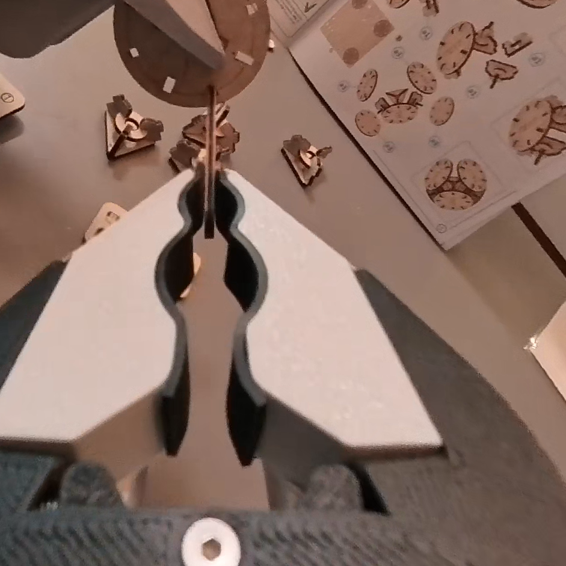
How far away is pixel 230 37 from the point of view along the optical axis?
0.491 feet

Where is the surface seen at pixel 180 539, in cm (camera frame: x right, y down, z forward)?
(-1.2, 2.6, 5.4)

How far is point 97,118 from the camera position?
0.741 ft

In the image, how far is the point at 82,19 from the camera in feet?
0.429

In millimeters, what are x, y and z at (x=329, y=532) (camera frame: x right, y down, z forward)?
(4, 25, 57)

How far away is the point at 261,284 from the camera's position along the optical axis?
0.306 feet

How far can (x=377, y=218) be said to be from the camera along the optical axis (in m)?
0.328

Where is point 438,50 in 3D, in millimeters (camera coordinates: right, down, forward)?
(95, -150, 306)

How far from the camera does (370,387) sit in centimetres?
7.7

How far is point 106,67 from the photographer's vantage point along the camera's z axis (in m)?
0.239

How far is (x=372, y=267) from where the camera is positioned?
1.007ft

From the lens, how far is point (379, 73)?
322mm
